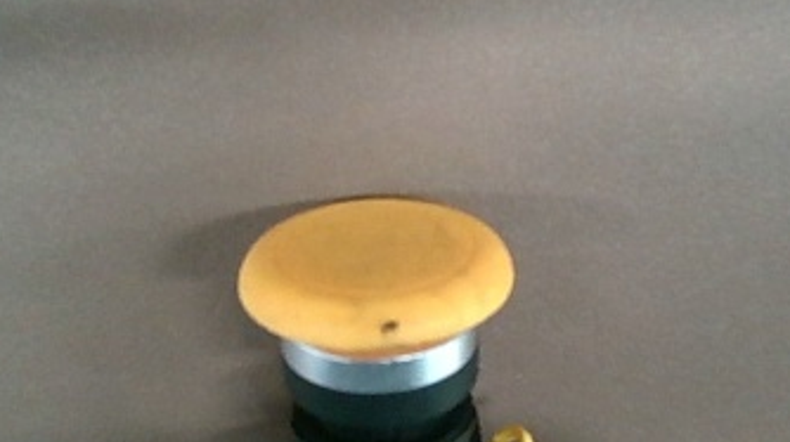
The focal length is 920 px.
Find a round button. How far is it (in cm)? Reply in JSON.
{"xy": [370, 277], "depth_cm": 12.2}
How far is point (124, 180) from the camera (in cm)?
14.2
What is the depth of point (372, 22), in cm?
13.4
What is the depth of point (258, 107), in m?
0.14
